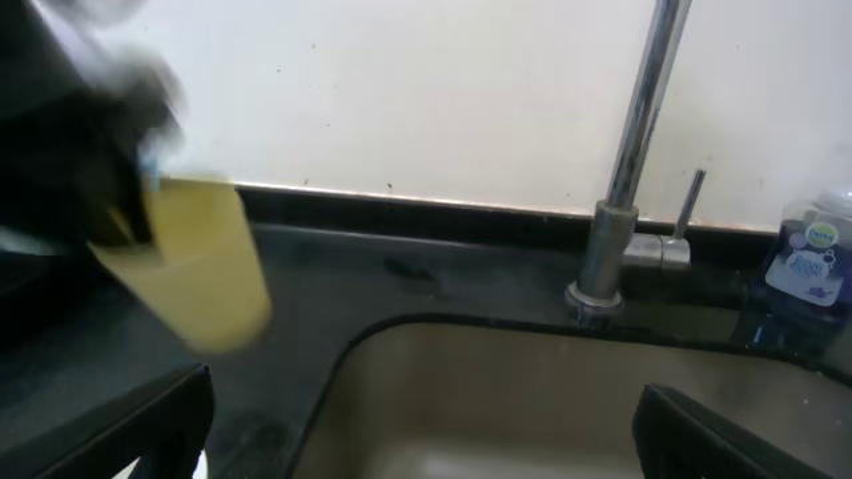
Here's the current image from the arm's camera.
Suppose I rotate this shot 90° counterclockwise to make it portrait. Will the yellow cup sit lower or higher in the frame than the faucet?
A: higher B: lower
B

If a radar at the camera scanned the scene, which of the faucet or the yellow cup would give the longer echo delay?
A: the faucet B: the yellow cup
A

A list of the two items meant to run from left to right was accidentally written right to left. Which item heads that mistaken list, the faucet or the yellow cup?
A: the yellow cup B: the faucet
B

If someone denied that the faucet is nearer the camera than the yellow cup, would they be right or wrong?
A: wrong B: right
B

